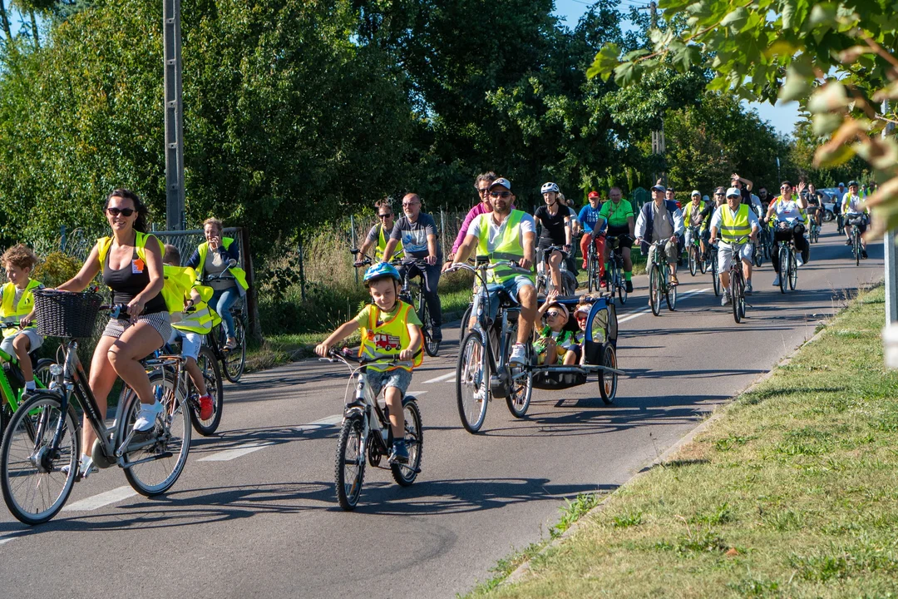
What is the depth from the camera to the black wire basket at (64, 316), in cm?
1199.2
